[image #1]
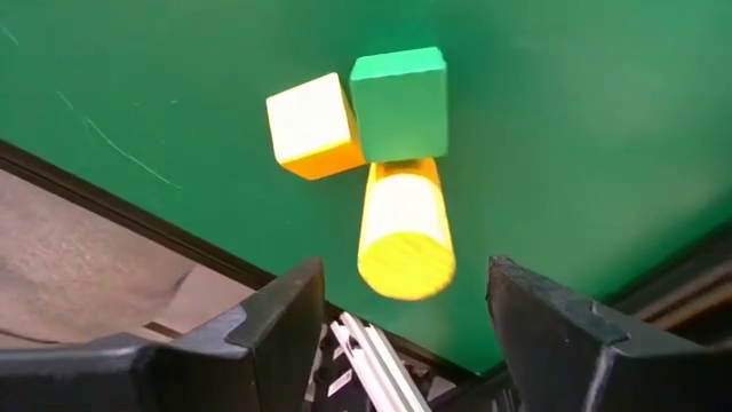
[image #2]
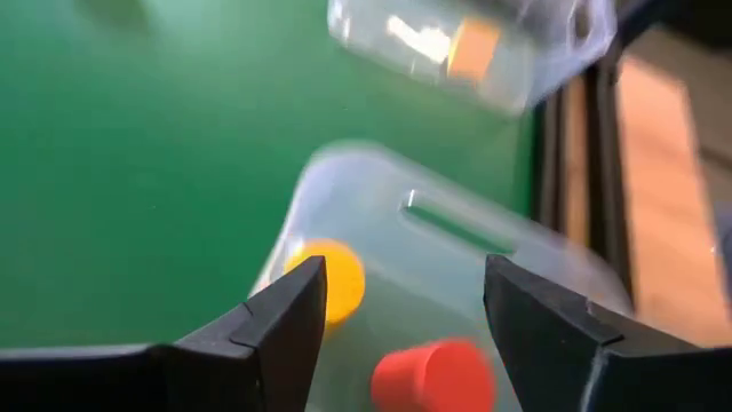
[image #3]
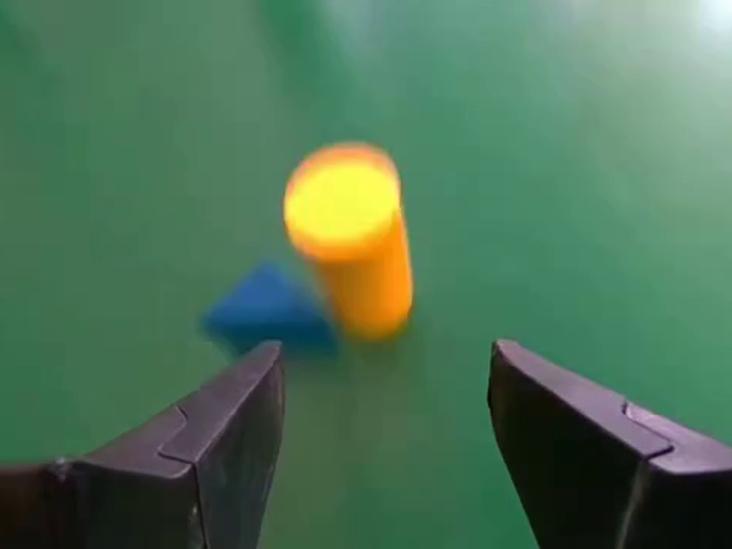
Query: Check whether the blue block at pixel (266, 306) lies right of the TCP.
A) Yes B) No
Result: B)
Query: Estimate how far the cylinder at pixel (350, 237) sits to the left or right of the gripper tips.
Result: left by 0.9 cm
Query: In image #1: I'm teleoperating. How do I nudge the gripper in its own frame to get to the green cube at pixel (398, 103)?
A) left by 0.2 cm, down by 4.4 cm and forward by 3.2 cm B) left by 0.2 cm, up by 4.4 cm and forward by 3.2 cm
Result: B)
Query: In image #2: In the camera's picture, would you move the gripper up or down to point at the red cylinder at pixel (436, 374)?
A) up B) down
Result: B)
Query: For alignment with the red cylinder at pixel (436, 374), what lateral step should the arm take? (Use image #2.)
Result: right by 1.3 cm
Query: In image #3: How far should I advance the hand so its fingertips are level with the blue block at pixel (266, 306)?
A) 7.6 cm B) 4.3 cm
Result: B)
